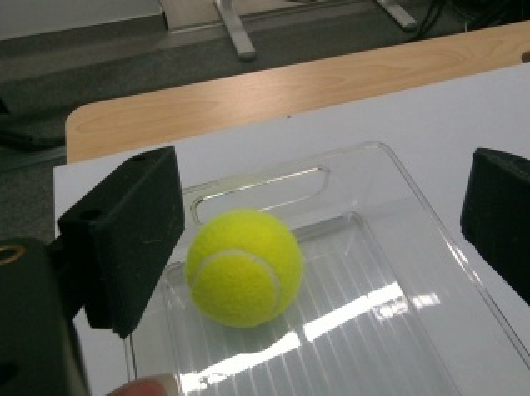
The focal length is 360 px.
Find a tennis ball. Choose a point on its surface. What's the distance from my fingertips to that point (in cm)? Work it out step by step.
Where the fingertips would meet: at (315, 184), depth ≈ 10.8 cm
Tennis ball: at (244, 257), depth ≈ 17.9 cm
Forward = object depth - fingertip depth = 17.9 - 10.8 = 7.1 cm
Right of the fingertips ≈ -3.2 cm
Down from the fingertips ≈ 3.3 cm
Distance = √(forward² + right² + down²) = √(7.1² + (-3.2)² + 3.3²) = 8.5 cm
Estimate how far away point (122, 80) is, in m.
1.38
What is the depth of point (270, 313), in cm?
19.1
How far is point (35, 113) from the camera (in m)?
1.26
